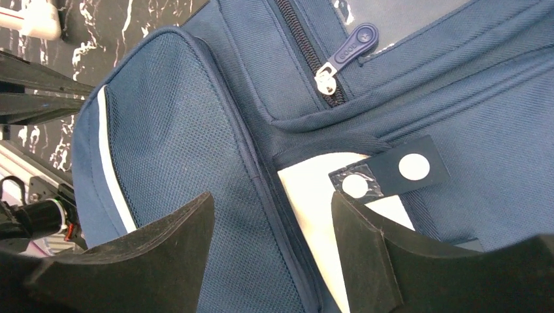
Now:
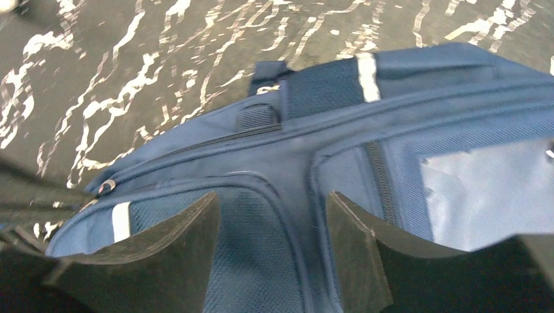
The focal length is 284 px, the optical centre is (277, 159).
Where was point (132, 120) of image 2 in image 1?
hidden
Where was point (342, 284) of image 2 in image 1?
on the gripper
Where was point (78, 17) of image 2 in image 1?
[95, 23]
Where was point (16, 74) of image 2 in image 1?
hidden
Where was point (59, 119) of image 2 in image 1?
hidden
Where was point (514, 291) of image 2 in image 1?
on the gripper
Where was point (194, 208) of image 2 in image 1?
on the gripper
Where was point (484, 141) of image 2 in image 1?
out of view
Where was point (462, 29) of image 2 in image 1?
out of view
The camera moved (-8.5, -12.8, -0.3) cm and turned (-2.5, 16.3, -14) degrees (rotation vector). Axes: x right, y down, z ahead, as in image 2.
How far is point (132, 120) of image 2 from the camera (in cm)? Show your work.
Same point in image 1: hidden, so can't triangulate
Depth by eye ≈ 32.8 cm
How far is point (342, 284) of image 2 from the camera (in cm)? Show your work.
Same point in image 1: it moves with the camera, so can't triangulate
Depth by eye ≈ 11.6 cm
